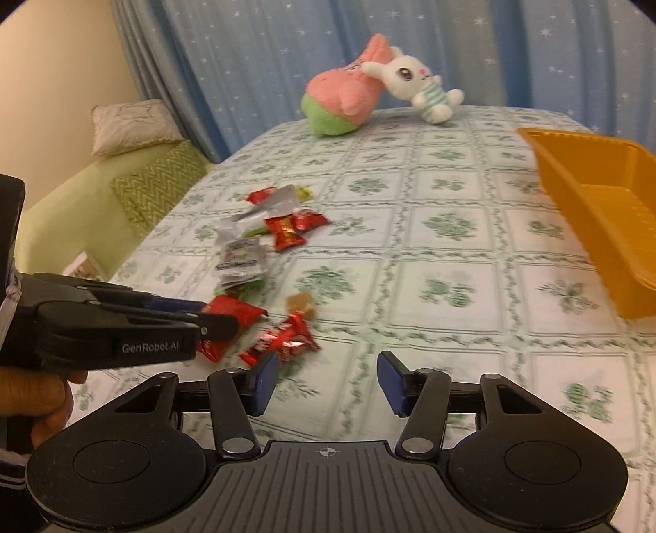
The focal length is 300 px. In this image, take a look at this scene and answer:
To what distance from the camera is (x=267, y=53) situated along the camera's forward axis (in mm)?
821

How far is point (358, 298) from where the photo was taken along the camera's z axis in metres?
0.23

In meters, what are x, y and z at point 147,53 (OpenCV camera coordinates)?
(-0.855, -1.102, 0.967)

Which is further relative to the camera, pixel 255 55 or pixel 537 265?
pixel 255 55

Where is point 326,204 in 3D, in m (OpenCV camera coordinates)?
(0.000, -0.092, 0.352)

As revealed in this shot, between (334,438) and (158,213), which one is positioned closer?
(334,438)

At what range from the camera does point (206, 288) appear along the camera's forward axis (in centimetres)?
29.0

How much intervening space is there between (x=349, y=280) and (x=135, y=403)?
0.20 metres

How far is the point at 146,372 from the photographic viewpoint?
0.23 m

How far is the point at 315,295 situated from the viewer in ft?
0.81

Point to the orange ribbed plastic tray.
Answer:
(607, 213)

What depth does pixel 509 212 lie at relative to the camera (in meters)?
0.26

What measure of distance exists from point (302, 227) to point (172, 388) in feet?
0.80

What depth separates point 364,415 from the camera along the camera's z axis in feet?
0.54

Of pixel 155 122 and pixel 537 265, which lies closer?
pixel 537 265

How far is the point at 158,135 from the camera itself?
109.5cm

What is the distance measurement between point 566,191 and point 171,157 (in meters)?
1.33
